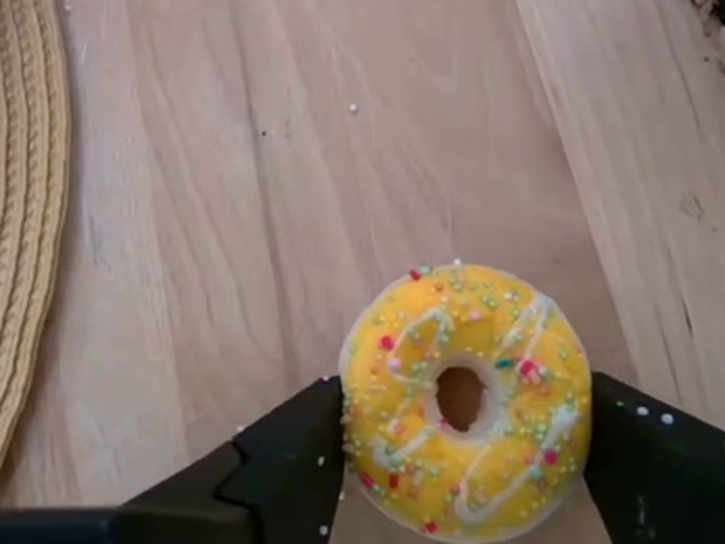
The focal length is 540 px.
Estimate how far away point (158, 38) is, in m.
0.136
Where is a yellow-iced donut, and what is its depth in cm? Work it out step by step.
Position in the image: (465, 450)
Edge pixels: (457, 265), (476, 542)
Span in the image = sqrt((476 - 457)^2 + (542 - 265)^2) = 278 px
Actual span ≈ 4.9 cm
Depth = focal length * actual span / span in the image = 540 * 4.9 / 278 = 9.5 cm
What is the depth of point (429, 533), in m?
0.093
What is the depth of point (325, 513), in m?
0.087
